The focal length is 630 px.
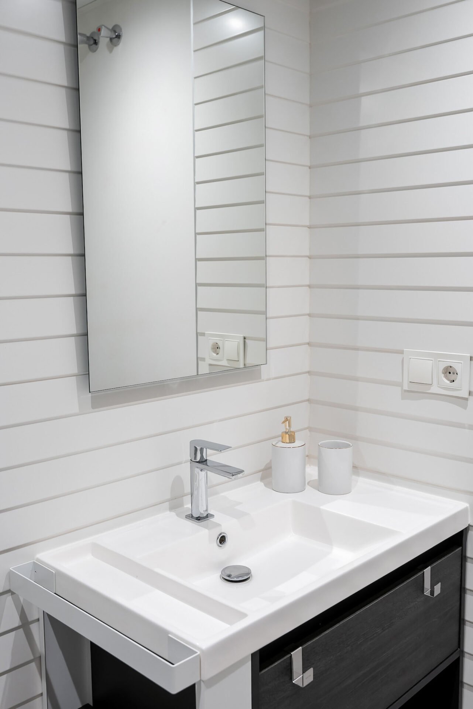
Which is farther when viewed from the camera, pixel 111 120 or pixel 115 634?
pixel 111 120

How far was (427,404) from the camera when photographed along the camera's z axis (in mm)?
1565

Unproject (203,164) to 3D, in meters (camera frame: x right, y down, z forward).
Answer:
(-0.08, -0.45, 1.48)

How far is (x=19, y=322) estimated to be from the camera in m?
1.19

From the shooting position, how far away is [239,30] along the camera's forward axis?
59.9 inches

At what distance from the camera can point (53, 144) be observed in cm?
122

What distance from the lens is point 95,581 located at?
1173 millimetres

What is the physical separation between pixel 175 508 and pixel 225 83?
40.4 inches

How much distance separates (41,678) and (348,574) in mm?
660

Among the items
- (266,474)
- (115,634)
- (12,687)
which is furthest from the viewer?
(266,474)

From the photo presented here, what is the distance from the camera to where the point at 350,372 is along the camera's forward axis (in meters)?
1.73

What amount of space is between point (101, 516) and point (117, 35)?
1001mm

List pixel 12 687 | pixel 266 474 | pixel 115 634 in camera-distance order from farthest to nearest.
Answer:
pixel 266 474 > pixel 12 687 > pixel 115 634

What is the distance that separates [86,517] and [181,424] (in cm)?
31

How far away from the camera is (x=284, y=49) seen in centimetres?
167

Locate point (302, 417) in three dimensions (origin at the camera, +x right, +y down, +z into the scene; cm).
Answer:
(19, 18, 183)

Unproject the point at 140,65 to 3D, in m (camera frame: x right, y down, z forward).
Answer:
(-0.20, -0.61, 1.33)

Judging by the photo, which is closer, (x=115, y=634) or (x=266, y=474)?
(x=115, y=634)

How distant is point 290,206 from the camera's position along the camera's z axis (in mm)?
1717

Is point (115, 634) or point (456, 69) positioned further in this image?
point (456, 69)

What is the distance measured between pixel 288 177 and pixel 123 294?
25.1 inches

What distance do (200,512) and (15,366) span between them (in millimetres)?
529

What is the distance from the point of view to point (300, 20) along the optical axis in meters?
1.71
